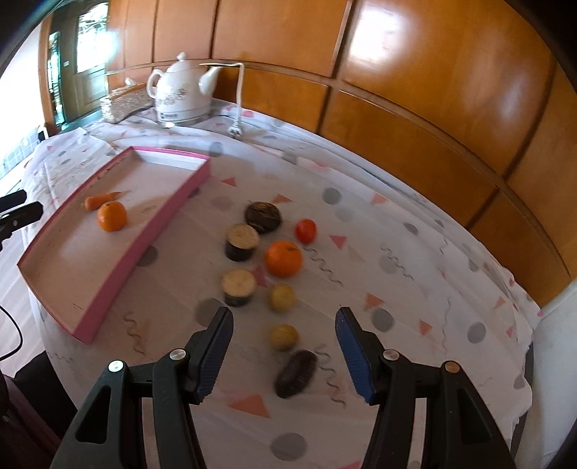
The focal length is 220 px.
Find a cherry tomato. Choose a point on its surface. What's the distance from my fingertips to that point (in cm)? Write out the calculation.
Where the fingertips would meet: pixel (285, 312), depth ≈ 12.9 cm
Cherry tomato: pixel (305, 230), depth ≈ 26.6 cm
Forward = object depth - fingertip depth = 26.6 - 12.9 = 13.7 cm
Right of the fingertips ≈ 2.6 cm
Down from the fingertips ≈ -6.2 cm
Distance = √(forward² + right² + down²) = √(13.7² + 2.6² + (-6.2)²) = 15.3 cm
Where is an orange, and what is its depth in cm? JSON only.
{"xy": [111, 215], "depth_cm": 20.6}
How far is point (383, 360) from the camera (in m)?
0.069
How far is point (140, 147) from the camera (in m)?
0.311
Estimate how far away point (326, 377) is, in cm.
18.3
